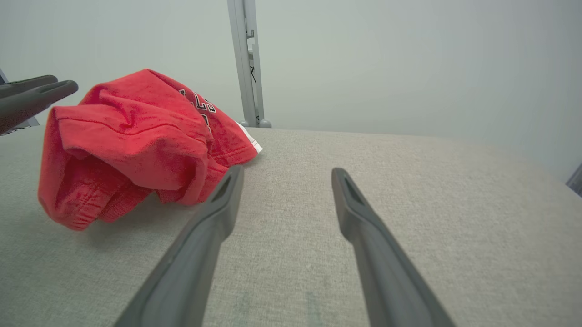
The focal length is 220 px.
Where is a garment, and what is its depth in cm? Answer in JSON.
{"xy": [144, 140], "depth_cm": 15.2}
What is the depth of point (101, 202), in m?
0.175
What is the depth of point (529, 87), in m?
0.526
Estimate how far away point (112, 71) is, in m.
0.704
